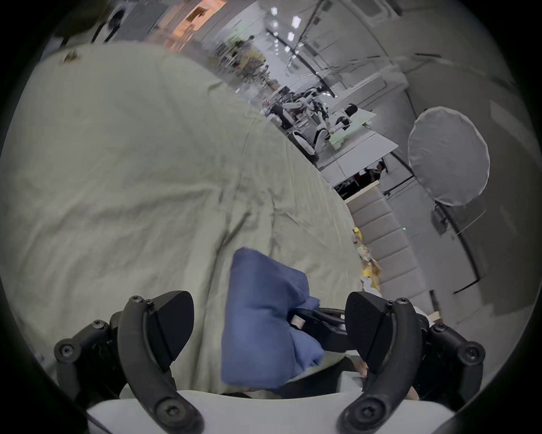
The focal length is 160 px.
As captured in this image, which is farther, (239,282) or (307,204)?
(307,204)

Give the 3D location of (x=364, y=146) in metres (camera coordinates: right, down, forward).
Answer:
(1.991, -1.524, 2.869)

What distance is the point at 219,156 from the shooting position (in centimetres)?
31.4

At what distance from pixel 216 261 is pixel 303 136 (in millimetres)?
3176

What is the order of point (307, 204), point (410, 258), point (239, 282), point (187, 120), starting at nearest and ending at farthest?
point (239, 282), point (187, 120), point (307, 204), point (410, 258)

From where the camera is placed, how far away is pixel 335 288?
17.32 inches

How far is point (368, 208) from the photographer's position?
1.18 metres

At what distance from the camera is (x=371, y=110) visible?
4.43 metres

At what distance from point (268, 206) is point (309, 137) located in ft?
10.42

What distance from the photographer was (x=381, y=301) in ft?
0.21

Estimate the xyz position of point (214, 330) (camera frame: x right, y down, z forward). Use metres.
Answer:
(-0.065, 0.129, 0.148)

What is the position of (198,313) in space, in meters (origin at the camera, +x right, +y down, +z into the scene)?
(-0.081, 0.106, 0.146)

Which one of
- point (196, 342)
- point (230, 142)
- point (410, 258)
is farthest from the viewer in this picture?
point (410, 258)

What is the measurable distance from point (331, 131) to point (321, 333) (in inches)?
118.38

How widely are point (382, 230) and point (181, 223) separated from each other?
4.080ft

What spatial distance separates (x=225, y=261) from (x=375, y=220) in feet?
4.06

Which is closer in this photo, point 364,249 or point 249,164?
point 249,164

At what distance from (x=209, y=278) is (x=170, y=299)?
0.390 ft

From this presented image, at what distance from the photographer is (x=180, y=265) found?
0.16 meters

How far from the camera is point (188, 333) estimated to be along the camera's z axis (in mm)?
75

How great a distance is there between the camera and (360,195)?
1303 millimetres

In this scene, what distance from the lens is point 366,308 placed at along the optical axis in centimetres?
6.8

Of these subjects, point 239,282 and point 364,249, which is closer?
point 239,282
